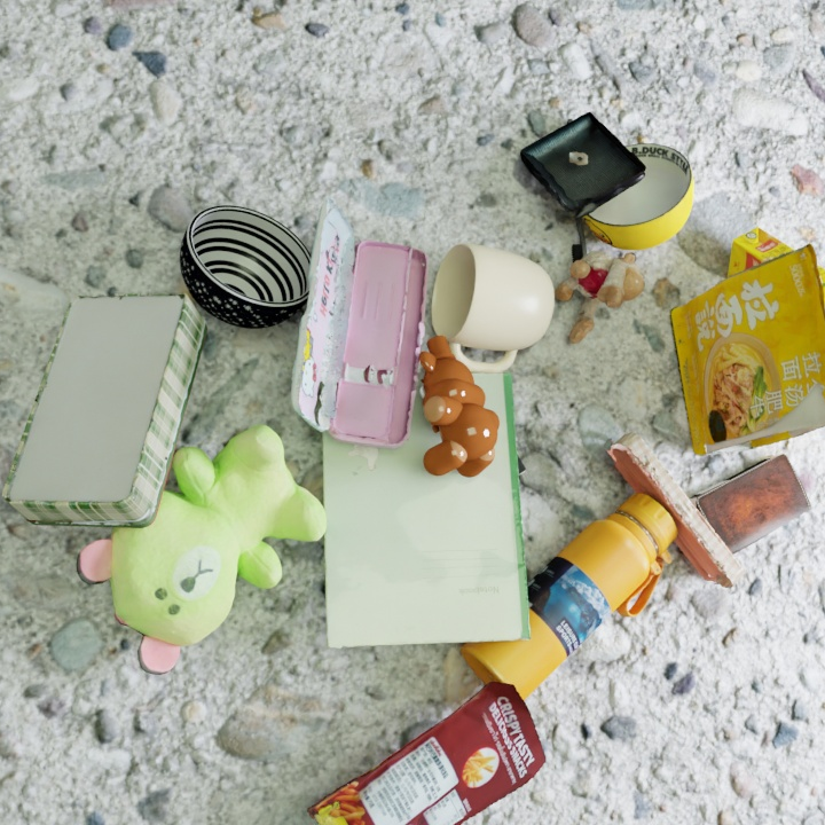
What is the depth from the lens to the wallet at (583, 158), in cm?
106.3
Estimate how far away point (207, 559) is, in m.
0.843
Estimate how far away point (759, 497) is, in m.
1.093
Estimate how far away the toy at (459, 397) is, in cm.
94.9
